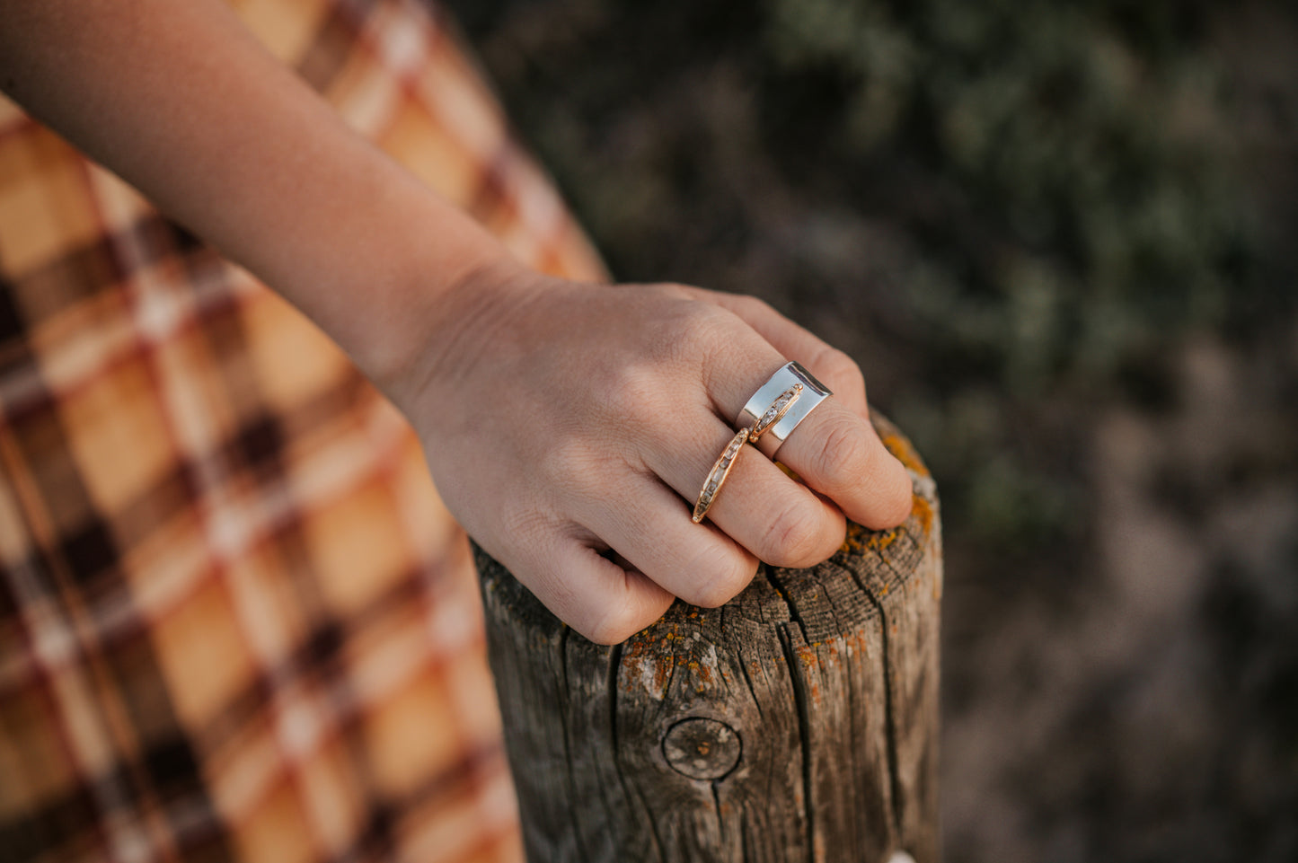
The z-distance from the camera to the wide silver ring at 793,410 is 21.7cm.
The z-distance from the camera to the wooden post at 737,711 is 22.1cm.
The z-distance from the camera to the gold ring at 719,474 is 21.1cm.
